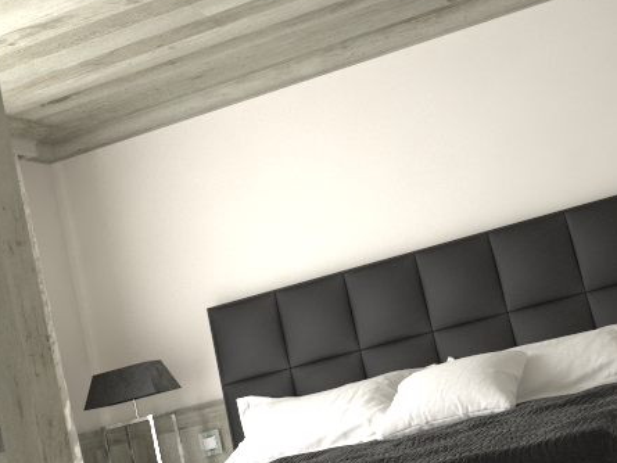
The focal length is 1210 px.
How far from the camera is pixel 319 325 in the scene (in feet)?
20.8

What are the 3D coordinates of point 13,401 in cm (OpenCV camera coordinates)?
(-38, 22, 160)

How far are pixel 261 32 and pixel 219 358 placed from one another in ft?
5.90

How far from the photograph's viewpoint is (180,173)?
6826 mm

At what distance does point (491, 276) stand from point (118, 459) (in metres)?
2.37

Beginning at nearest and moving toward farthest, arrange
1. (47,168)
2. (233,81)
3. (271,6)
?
(271,6) < (233,81) < (47,168)

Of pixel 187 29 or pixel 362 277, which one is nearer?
pixel 187 29

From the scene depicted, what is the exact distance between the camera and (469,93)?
6.26 metres

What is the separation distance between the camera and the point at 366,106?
646cm

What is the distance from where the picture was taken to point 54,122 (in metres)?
6.62

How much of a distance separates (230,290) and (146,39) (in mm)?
1669

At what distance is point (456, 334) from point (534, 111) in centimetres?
120

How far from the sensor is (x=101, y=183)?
23.0 ft

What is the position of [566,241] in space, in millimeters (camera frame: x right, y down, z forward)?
(1269, 50, 5936)

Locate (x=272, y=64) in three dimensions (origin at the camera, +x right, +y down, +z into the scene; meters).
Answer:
(-0.19, -0.90, 6.48)

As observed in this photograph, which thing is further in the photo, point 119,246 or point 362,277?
point 119,246

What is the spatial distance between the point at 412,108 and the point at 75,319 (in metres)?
2.27

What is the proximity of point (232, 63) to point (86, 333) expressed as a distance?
1832 mm

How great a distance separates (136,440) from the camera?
270 inches

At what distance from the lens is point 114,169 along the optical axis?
6977 millimetres

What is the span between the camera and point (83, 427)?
6.76 m

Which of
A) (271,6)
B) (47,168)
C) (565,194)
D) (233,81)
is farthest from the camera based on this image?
(47,168)
